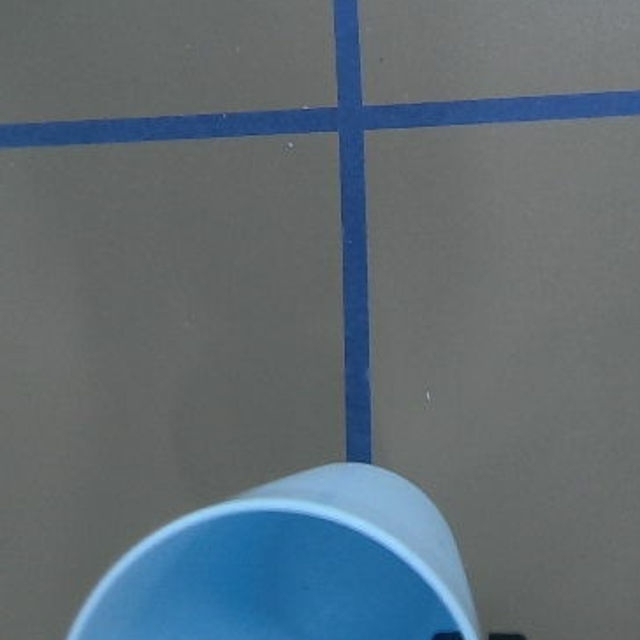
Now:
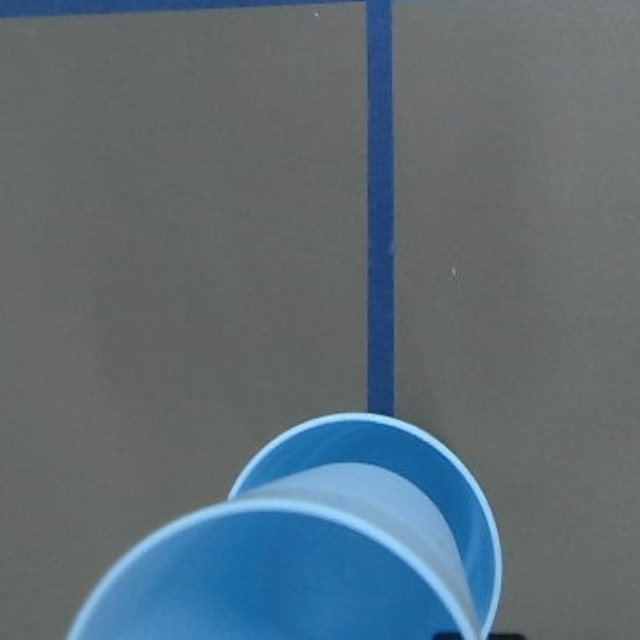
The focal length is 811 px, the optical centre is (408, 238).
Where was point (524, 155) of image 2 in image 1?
[495, 281]
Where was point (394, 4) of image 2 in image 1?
[366, 133]
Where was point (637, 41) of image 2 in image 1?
[601, 168]
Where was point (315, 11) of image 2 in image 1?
[289, 140]
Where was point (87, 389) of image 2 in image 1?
[73, 517]
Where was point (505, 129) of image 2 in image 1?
[476, 255]
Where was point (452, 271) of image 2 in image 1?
[428, 396]
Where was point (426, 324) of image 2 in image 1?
[403, 448]
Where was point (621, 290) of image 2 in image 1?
[590, 413]
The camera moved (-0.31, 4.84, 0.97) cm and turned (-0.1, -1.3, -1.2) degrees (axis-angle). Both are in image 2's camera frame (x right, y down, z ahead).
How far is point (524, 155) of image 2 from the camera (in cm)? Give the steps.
Same point in image 1: (495, 281)
Lens distortion: small
Without the rotation = (495, 281) rotated by (0.1, 1.3, 1.2) degrees = (513, 282)
Parallax in y = 282 − 155 = 127 px
Pixels from centre = 282 − 238 = 44 px
Depth = (focal length × move down − pixels from centre × move ahead) / parallax = (811 × 4.84 − 44 × 0.97) / 127 = (3925.24 − 42.68) / 127 = 3882.56 / 127 = 30.6 cm
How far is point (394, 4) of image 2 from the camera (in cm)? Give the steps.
Same point in image 1: (366, 133)
Lens distortion: small
Without the rotation = (366, 133) rotated by (0.1, 1.3, 1.2) degrees = (387, 131)
Parallax in y = 131 − 4 = 127 px
Pixels from centre = 131 − 238 = -107 px
Depth = (focal length × move down − pixels from centre × move ahead) / parallax = (811 × 4.84 − (-107) × 0.97) / 127 = (3925.24 − (-103.79)) / 127 = 4029.03 / 127 = 31.7 cm
